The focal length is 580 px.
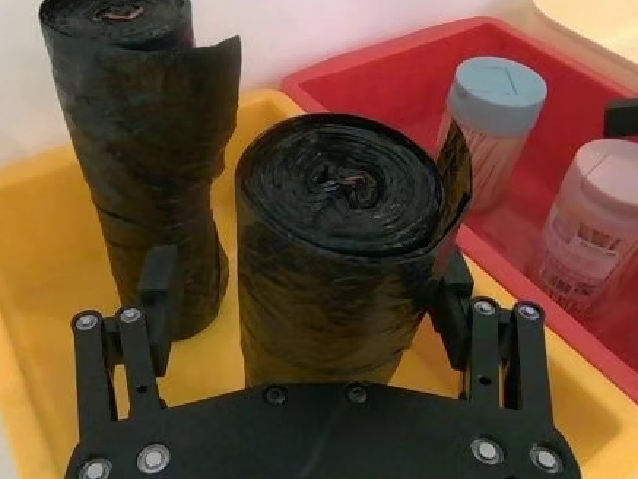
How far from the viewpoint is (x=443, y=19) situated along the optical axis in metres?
0.41

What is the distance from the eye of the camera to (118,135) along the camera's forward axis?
0.18 metres

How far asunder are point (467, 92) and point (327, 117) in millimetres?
194

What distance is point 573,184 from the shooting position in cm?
27.7

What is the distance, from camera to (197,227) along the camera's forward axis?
0.23 metres

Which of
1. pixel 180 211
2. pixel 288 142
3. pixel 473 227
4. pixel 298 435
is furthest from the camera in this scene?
pixel 473 227

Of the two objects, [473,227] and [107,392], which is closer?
[107,392]

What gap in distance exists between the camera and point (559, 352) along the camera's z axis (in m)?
0.22

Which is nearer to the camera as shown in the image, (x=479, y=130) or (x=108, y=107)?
(x=108, y=107)

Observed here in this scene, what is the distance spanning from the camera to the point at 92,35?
16.8 cm

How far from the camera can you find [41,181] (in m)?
0.27

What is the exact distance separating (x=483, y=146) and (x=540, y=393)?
212 mm

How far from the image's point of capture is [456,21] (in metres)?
0.42

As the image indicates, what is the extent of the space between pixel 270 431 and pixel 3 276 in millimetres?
213

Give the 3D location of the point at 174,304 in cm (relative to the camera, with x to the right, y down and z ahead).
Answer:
(-4.1, 1.8, 16.2)

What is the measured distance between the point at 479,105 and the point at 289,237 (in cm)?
23.0

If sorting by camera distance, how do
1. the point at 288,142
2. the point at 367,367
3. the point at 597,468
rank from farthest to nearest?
the point at 597,468, the point at 367,367, the point at 288,142

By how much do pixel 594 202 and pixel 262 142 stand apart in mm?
192

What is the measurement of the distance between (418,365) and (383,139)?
172 mm

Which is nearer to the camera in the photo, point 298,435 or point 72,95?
point 298,435

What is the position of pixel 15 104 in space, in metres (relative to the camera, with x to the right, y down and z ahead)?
(-0.137, -0.061, 0.247)

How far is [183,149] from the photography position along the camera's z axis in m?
0.19

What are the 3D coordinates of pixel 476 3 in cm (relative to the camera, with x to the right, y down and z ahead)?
(11.8, -17.7, 42.5)
